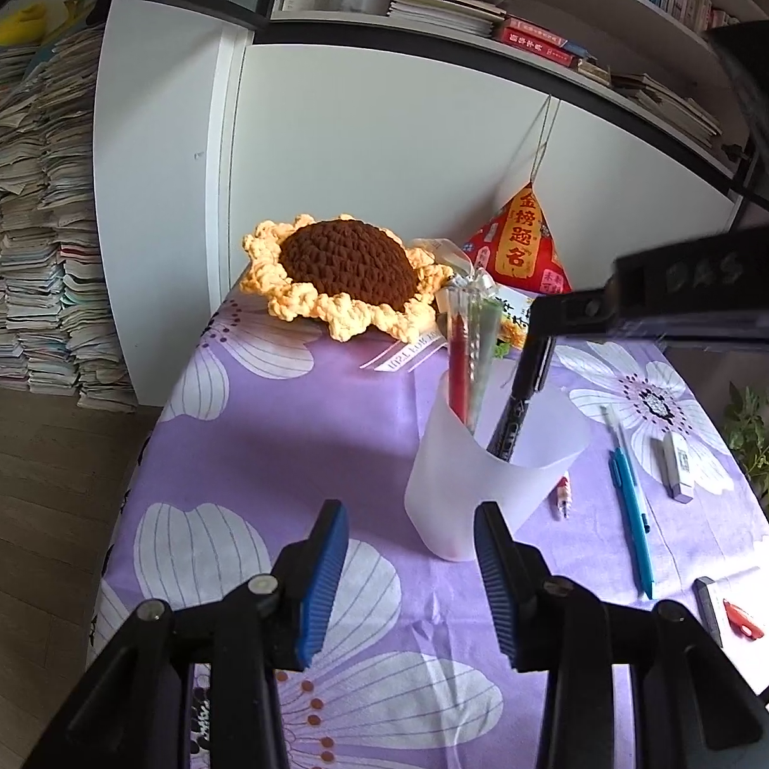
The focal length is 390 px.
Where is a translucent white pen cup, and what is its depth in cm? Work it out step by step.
Pixel: (454, 473)
Edges: (428, 420), (539, 503)
Size in the image = √((539 - 428)² + (503 - 420)²) = 139 px
Actual size ≈ 6.5 cm
Distance from the camera = focal length × actual size / size in the image = 390 × 6.5 / 139 = 18.2 cm
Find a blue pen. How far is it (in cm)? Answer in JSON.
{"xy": [623, 479], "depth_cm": 28.4}
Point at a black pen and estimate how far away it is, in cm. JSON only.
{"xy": [535, 358], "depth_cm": 16.6}
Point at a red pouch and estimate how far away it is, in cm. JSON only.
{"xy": [514, 247], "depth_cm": 53.9}
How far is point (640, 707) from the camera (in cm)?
5.1
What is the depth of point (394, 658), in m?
0.17
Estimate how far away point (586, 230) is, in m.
0.65
